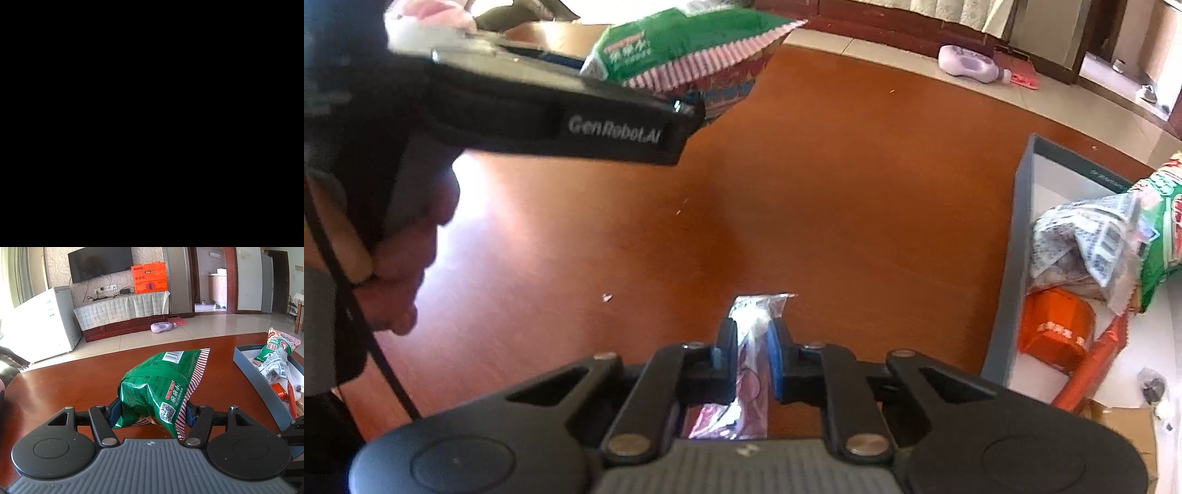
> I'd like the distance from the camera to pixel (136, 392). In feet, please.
0.4 ft.
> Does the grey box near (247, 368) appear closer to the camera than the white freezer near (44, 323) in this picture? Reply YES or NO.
YES
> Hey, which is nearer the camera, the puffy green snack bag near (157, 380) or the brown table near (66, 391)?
That's the puffy green snack bag.
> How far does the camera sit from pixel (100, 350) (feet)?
Maybe 5.0 ft.
